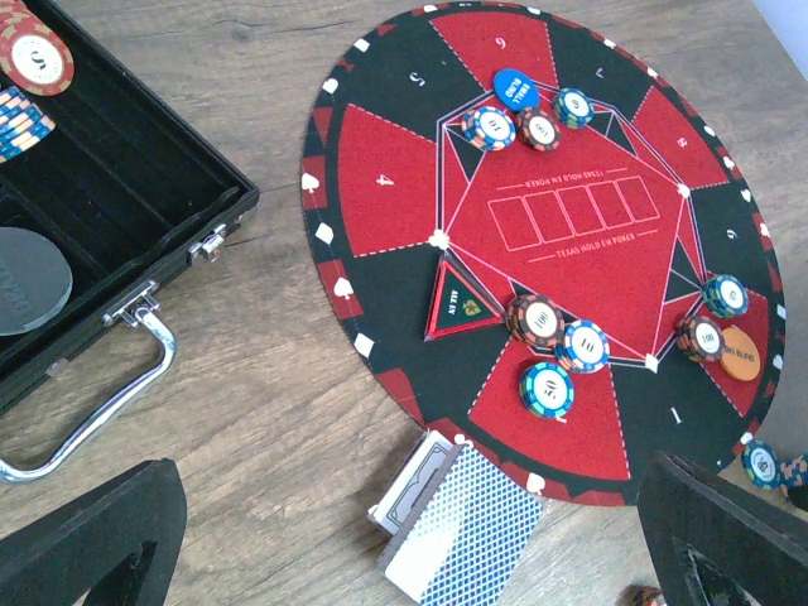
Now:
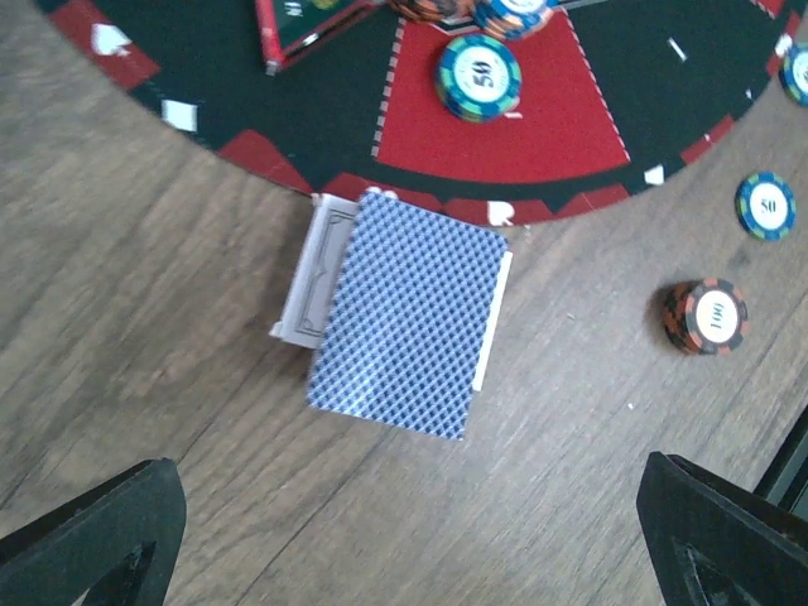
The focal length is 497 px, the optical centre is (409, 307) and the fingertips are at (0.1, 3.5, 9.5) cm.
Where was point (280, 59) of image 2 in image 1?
[433, 335]
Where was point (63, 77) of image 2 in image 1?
[308, 298]
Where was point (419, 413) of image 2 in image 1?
out of view
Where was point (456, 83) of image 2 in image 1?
[533, 389]
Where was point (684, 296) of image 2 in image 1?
[650, 598]
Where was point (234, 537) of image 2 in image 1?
out of view
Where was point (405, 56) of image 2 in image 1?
[506, 359]
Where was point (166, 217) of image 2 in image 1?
[328, 403]
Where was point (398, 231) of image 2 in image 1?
[478, 476]
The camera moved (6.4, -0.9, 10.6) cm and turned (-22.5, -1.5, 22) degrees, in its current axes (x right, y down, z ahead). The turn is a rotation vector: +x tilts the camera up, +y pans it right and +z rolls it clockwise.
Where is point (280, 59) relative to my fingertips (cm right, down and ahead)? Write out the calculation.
Match in image 1: (433, 335)
Lens distortion: small
With the camera's turn undone = (433, 335) rotated by (22.5, 1.5, -22) degrees = (418, 123)
Disparity in x = 418 - 280 = 138 px
Pixels from centre = 418 - 409 = 9 px
Depth = (focal length * move right - pixels from centre * move ahead) / disparity = (497 * 6.4 - 9 * 10.6) / 138 = (3180.8 - 95.4) / 138 = 3085.4 / 138 = 22.4 cm
Right of the camera = (x - centre x) * depth / focal length = (280 - 409) * 22.4 / 497 = -5.8 cm
Down from the camera = (y - centre y) * depth / focal length = (59 - 307) * 22.4 / 497 = -11.2 cm
From the fingertips = (right, down, depth) - fingertips = (-5.8, -11.2, 22.4) - (0.1, 3.5, 9.5) = (-5.9, -14.7, 12.9) cm
If I closed now, would that point be between the fingertips? no
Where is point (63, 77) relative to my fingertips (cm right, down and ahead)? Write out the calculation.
Match in image 1: (308, 298)
Lens distortion: small
With the camera's turn undone = (308, 298) rotated by (22.5, 1.5, -22) degrees = (280, 137)
Disparity in x = 280 - 63 = 217 px
Pixels from centre = 280 - 409 = -129 px
Depth = (focal length * move right - pixels from centre * move ahead) / disparity = (497 * 6.4 - (-129) * 10.6) / 217 = (3180.8 - (-1367.4)) / 217 = 4548.2 / 217 = 21.0 cm
Right of the camera ≈ -14.8 cm
Down from the camera ≈ -9.9 cm
From the fingertips = (right, down, depth) - fingertips = (-14.8, -9.9, 21.0) - (0.1, 3.5, 9.5) = (-14.9, -13.4, 11.5) cm
If I closed now, would that point be between the fingertips? no
